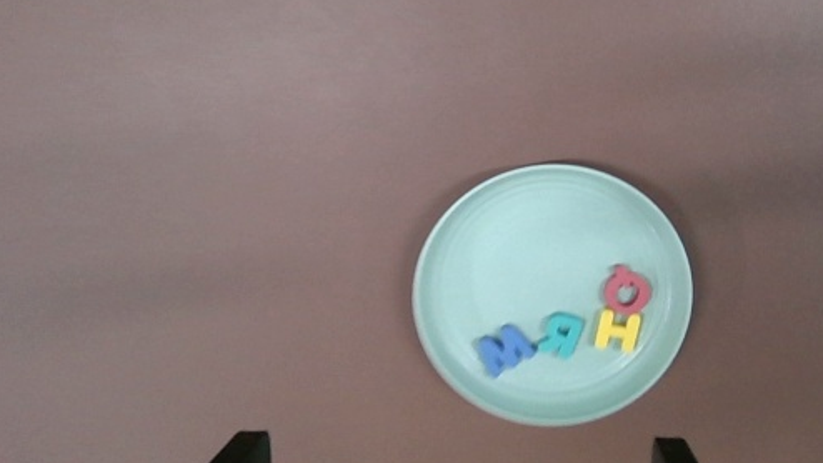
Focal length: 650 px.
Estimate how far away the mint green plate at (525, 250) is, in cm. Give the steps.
Actual span ≈ 20.1 cm
Opposite edges: (413, 295), (690, 295)
Span in pixels = 690 − 413 = 277 px
Distance from the camera = focal length × actual span / span in pixels = 650 × 20.1 / 277 = 47.2 cm
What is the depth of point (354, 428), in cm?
53.0
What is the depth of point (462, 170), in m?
0.474
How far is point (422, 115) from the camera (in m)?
0.465
